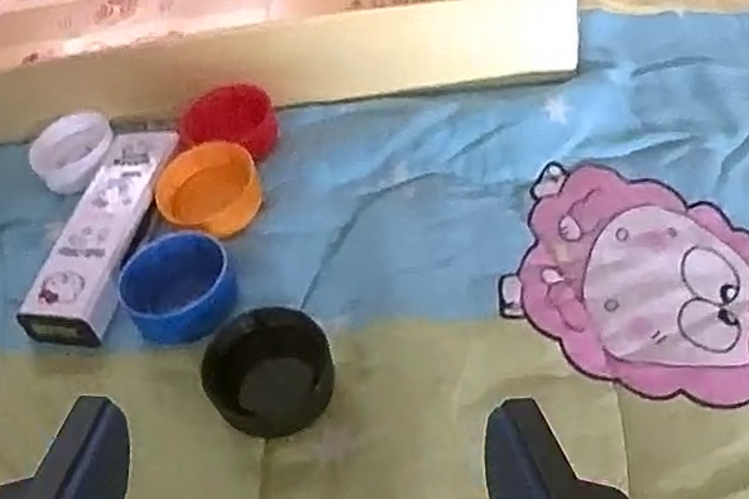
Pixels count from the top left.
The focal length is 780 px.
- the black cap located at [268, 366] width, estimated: 3.1 cm
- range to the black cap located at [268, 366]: 18.2 cm
